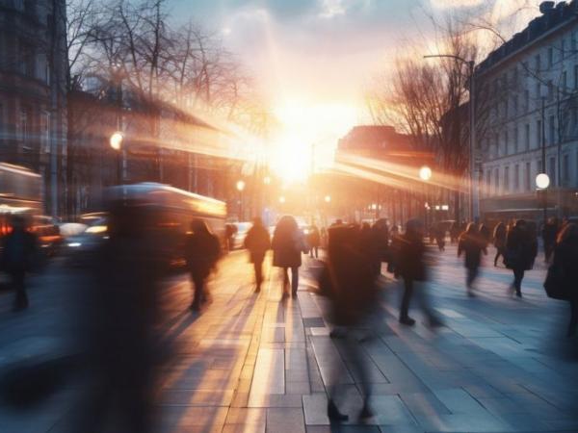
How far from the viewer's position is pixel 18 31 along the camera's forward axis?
3416cm

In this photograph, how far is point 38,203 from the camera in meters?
23.3

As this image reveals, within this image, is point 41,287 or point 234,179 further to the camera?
point 234,179

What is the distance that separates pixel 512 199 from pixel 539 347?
2348 inches

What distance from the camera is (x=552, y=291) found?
32.5ft

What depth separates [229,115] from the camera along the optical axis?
159 feet

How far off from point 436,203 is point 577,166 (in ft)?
37.9

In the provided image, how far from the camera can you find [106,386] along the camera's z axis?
5322mm

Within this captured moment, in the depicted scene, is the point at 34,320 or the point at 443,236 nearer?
the point at 34,320

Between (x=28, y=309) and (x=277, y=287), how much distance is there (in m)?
7.30

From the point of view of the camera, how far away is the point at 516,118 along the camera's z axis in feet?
227

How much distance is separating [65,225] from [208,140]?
17390 millimetres

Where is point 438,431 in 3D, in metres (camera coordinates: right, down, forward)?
(1.23, 1.77, 6.22)

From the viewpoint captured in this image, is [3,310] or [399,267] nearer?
[399,267]

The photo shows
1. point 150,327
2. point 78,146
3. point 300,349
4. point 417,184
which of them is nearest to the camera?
point 150,327

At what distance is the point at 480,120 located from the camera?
41143 mm

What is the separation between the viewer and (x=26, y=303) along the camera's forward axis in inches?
610

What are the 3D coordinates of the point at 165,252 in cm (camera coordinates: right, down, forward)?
(-99, 29, 603)

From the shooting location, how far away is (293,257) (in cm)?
1728

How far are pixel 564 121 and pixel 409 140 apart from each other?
43.7 ft

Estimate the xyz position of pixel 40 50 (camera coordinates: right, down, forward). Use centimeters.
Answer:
(-1110, -744, 3379)

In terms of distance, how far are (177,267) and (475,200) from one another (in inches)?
607

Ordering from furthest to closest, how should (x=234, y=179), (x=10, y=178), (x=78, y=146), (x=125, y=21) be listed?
(x=234, y=179) → (x=78, y=146) → (x=125, y=21) → (x=10, y=178)
